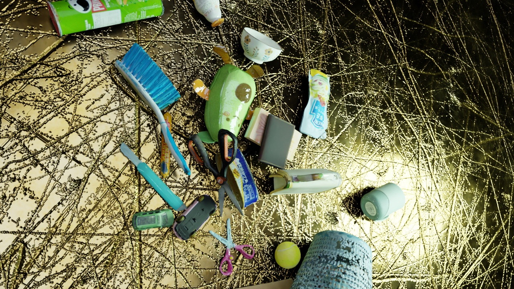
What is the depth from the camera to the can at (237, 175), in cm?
89.4
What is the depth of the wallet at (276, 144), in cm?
93.2
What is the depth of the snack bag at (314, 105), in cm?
103.9
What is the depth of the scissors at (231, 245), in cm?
89.5
